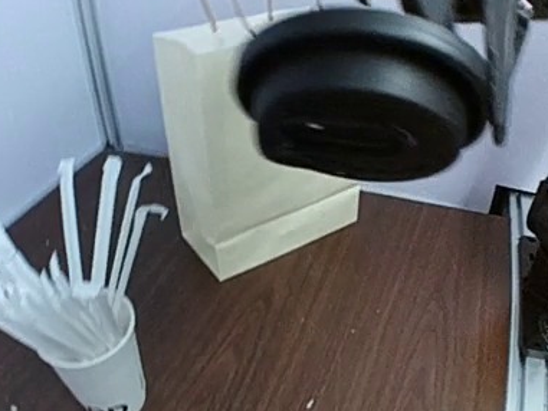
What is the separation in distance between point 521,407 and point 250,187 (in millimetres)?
362

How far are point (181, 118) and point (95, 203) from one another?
0.29 m

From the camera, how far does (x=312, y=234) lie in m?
0.62

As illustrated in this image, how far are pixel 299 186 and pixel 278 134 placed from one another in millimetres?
408

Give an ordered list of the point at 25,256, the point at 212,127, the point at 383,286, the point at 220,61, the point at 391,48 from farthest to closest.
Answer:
1. the point at 25,256
2. the point at 383,286
3. the point at 212,127
4. the point at 220,61
5. the point at 391,48

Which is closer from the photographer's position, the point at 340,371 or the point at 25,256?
the point at 340,371

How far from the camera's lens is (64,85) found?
774 millimetres

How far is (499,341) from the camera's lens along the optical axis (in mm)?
469

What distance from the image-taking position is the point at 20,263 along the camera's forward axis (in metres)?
0.35

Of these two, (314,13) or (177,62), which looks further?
(177,62)

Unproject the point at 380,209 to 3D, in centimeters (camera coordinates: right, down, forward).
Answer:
(15.0, 0.5, 67.4)

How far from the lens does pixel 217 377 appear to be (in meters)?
0.45

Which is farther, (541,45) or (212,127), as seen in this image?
(541,45)

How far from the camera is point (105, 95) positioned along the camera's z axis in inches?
34.13

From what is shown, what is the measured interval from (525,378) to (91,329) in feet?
1.33

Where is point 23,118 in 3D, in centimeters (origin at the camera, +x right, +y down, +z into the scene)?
(-40.2, -14.1, 70.1)

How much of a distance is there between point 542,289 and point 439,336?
0.13 metres

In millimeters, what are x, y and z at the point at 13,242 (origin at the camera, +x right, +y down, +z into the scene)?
(-380, 55, 638)

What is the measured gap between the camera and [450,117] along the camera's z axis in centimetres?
14.0

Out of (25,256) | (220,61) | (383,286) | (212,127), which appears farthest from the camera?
(25,256)

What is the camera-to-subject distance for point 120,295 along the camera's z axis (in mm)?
377

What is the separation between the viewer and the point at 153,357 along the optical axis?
1.547 feet

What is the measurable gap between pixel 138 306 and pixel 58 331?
22.5cm
